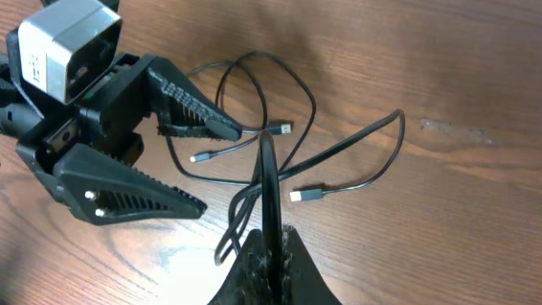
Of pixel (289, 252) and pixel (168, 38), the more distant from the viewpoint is pixel (168, 38).
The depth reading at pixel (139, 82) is 21.2 cm.
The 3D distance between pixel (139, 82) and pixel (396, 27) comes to 33.7 cm.
